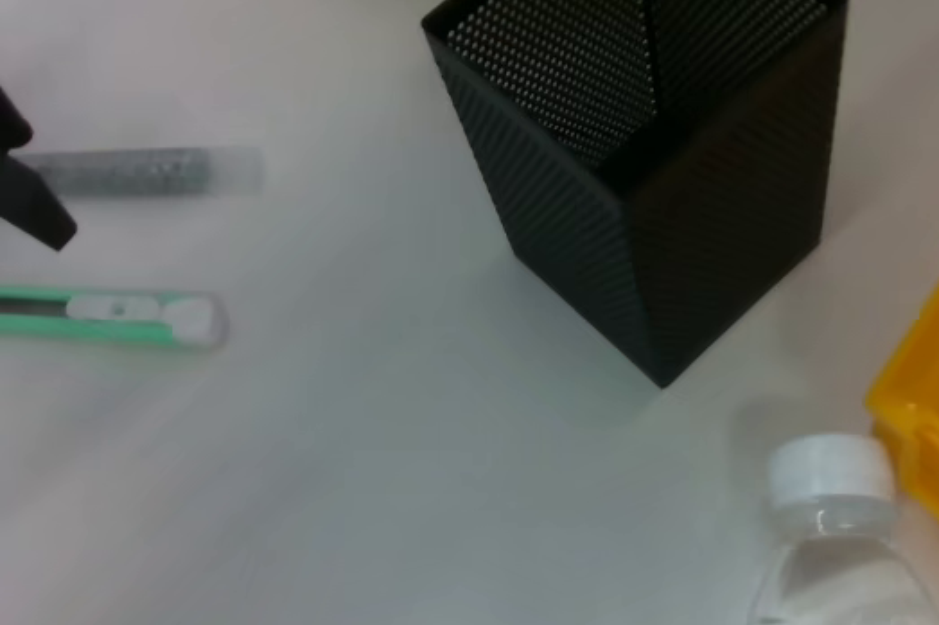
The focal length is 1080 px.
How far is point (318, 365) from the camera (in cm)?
34.9
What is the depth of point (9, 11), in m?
0.428
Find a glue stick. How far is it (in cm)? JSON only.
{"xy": [144, 167], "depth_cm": 37.9}
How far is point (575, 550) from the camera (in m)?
0.314
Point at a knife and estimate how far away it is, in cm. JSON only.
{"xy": [106, 313], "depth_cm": 35.9}
